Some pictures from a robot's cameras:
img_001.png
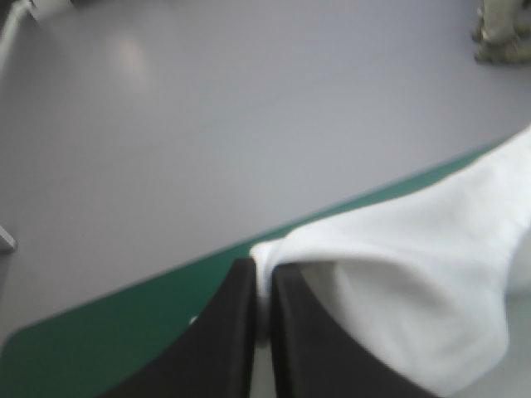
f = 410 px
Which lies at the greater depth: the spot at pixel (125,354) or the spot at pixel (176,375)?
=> the spot at pixel (125,354)
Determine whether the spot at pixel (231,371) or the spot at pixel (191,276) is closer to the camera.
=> the spot at pixel (231,371)
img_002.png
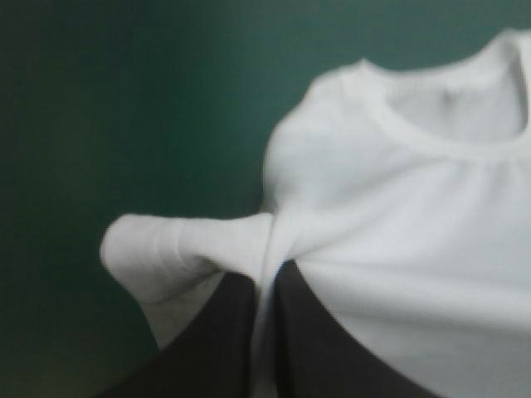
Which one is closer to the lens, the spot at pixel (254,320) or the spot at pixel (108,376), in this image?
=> the spot at pixel (254,320)
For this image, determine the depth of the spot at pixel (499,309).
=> 17.7 cm
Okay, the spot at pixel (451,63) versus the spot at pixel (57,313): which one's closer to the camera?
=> the spot at pixel (57,313)
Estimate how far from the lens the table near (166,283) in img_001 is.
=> 70.9 cm
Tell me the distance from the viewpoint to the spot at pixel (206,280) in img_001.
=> 69.1 cm
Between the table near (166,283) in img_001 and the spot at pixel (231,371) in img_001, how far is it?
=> 68.0 cm
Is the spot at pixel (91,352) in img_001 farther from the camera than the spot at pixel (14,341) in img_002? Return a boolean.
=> true
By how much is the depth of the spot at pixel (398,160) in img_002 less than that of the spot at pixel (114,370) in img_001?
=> 41.0 cm
